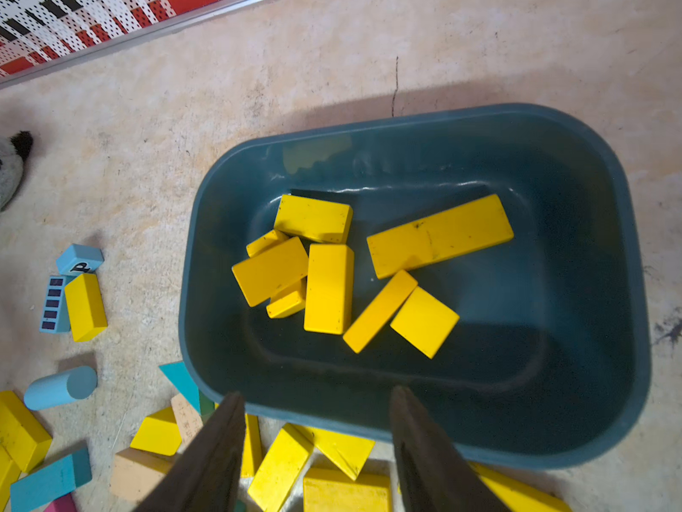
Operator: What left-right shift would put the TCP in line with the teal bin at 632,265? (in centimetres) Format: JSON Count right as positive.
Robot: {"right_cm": 13.9}
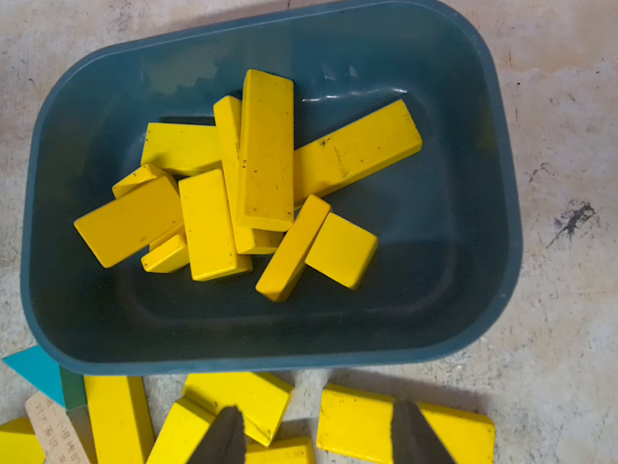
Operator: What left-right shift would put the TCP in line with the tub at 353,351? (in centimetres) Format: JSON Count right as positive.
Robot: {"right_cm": 1.6}
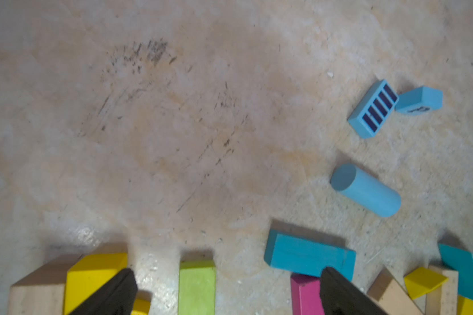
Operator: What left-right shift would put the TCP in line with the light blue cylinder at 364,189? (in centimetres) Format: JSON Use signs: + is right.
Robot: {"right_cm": 12.9}
